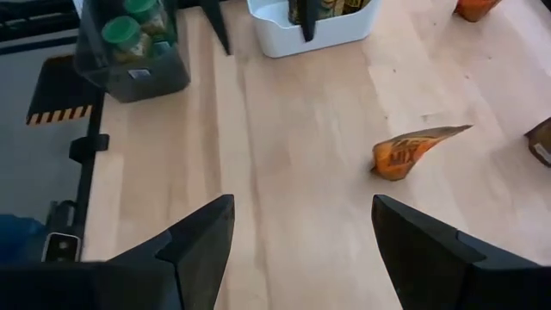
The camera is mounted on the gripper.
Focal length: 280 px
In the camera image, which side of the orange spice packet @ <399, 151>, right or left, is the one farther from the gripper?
right

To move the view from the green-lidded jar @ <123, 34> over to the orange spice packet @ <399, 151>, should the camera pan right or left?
right

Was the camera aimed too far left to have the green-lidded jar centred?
no

